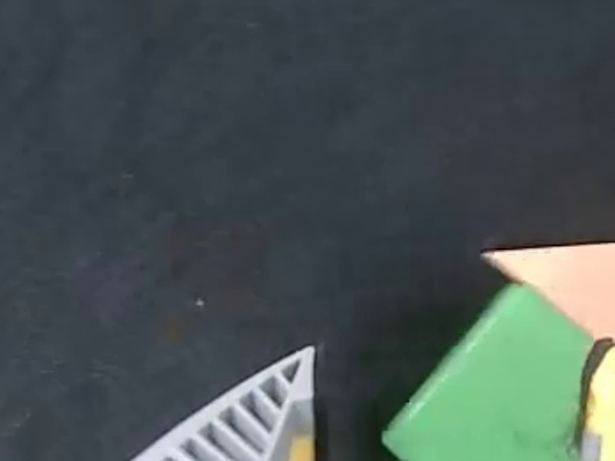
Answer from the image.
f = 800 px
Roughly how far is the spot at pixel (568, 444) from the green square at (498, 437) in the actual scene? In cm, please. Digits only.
1.1
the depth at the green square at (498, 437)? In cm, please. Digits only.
12.9
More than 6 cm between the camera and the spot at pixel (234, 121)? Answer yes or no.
yes
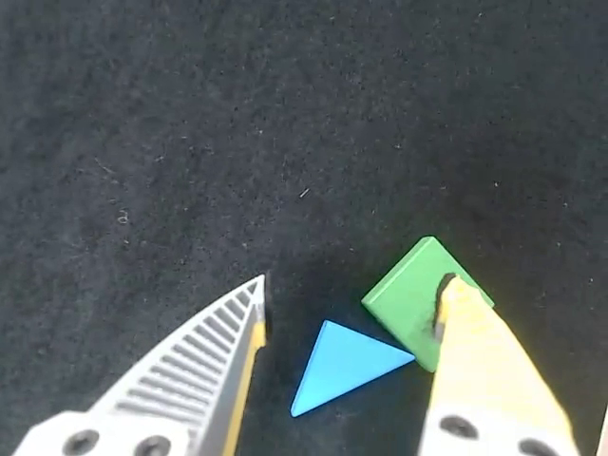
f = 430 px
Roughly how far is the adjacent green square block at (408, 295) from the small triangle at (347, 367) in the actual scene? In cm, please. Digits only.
3.3
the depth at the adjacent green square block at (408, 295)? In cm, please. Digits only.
15.2
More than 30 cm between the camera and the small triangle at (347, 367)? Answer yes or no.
no
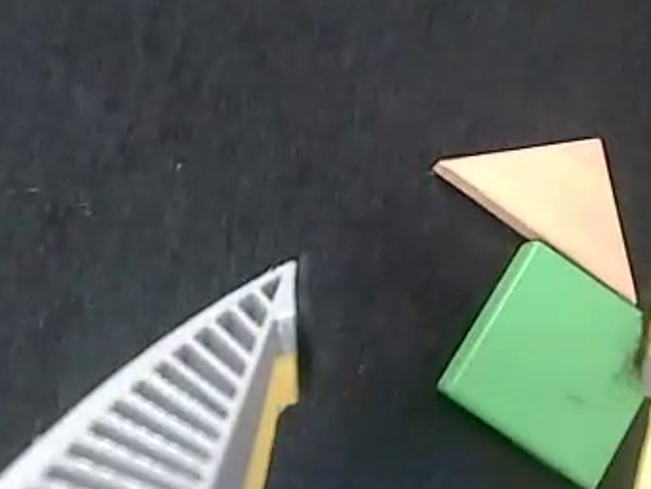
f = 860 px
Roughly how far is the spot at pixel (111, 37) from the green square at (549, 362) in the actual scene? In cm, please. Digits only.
10.7
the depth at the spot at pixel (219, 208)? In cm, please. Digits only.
17.1
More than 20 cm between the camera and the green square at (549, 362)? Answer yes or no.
no
